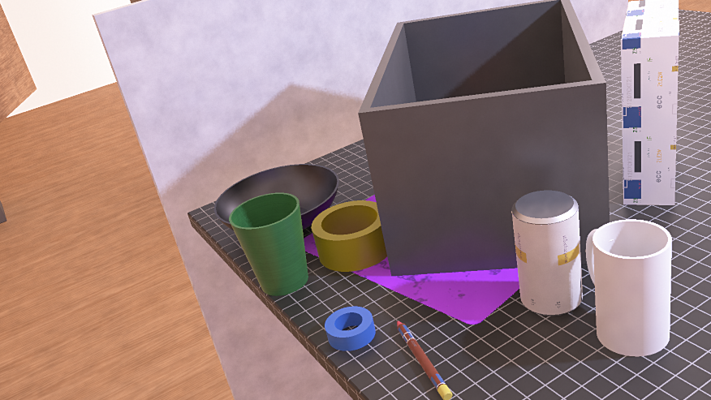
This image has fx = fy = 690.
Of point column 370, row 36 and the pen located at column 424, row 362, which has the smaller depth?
the pen located at column 424, row 362
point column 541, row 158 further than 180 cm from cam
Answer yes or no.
no
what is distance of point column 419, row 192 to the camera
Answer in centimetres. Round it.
79 cm
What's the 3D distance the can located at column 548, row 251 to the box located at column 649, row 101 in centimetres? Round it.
27 cm
